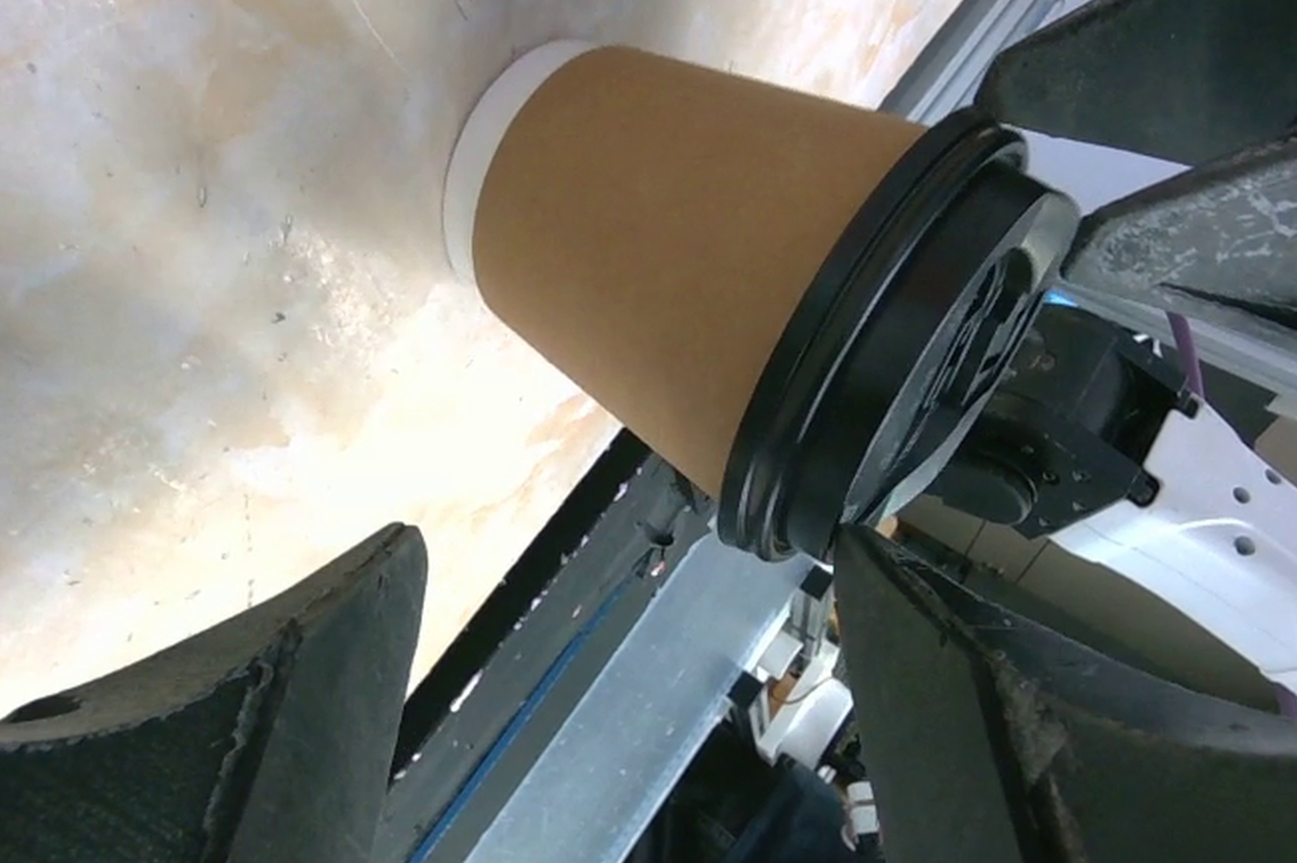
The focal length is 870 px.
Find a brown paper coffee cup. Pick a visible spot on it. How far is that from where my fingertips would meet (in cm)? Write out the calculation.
Where the fingertips would meet: at (625, 540), depth ≈ 14.9 cm
Brown paper coffee cup: at (662, 182), depth ≈ 15.0 cm
Forward = object depth - fingertip depth = 15.0 - 14.9 = 0.1 cm
Right of the fingertips ≈ 0.6 cm
Down from the fingertips ≈ -6.2 cm
Distance = sqrt(forward^2 + right^2 + down^2) = sqrt(0.1^2 + 0.6^2 + (-6.2)^2) = 6.2 cm
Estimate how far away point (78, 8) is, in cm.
10.7
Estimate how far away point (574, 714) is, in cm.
42.6
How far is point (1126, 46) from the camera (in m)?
0.16
